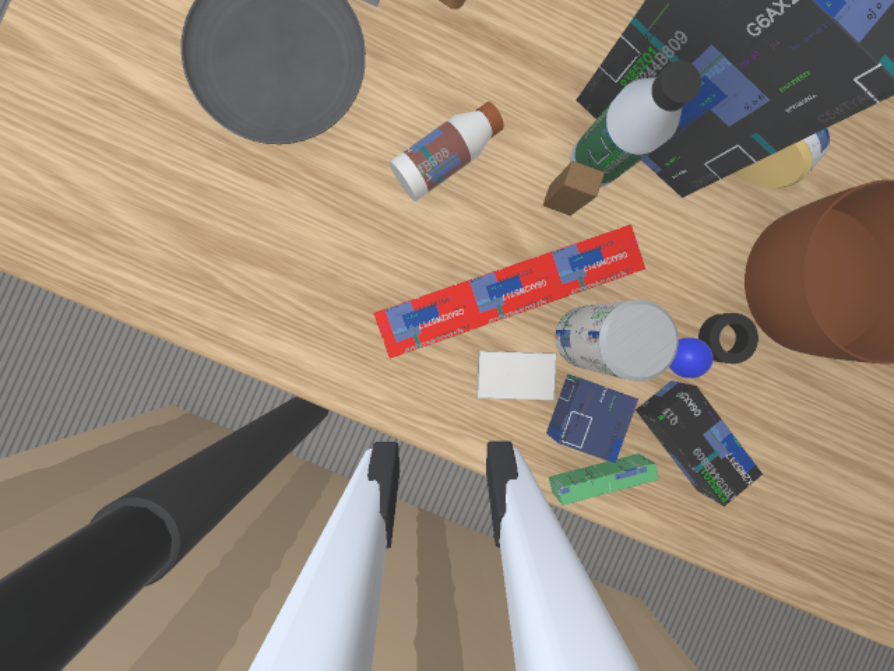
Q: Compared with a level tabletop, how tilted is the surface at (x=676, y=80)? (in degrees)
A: 0
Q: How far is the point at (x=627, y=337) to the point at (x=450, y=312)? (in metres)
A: 0.149
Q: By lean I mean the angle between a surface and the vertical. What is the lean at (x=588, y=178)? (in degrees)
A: 90
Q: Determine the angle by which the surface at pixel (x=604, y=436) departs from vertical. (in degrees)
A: 90
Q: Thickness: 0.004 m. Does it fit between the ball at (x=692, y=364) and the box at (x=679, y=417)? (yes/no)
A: yes
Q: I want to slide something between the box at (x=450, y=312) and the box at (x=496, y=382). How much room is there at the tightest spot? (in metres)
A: 0.026
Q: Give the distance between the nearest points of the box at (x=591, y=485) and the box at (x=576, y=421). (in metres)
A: 0.013
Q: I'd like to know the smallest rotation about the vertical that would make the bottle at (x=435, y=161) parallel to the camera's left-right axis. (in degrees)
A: 36
